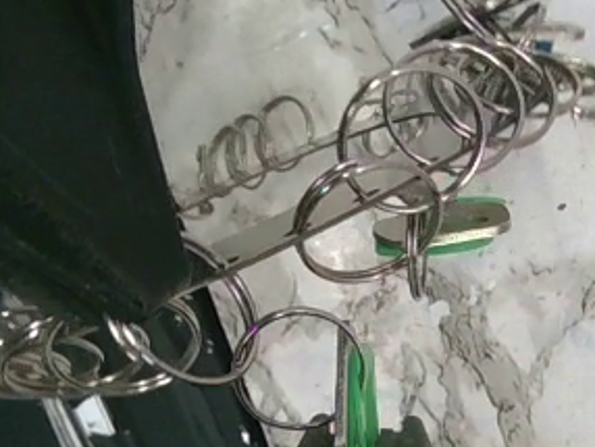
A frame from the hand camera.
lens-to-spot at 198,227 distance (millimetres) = 275
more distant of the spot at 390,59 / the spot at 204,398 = spot at 204,398
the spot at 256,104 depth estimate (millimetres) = 261
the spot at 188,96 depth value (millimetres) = 265
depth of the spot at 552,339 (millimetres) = 260
